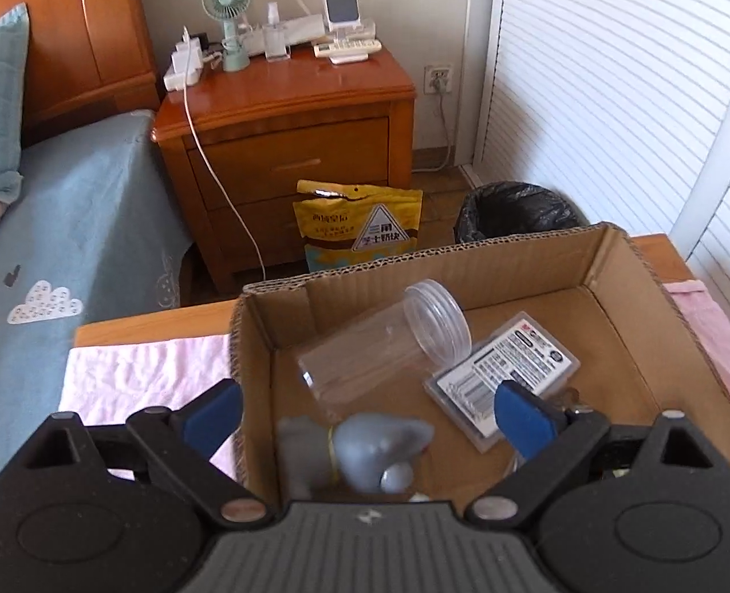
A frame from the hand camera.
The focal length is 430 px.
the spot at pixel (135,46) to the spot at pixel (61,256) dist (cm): 47.4
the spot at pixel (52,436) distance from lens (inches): 2.9
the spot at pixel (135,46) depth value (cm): 65.3
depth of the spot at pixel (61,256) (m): 0.484
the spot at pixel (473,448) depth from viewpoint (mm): 229
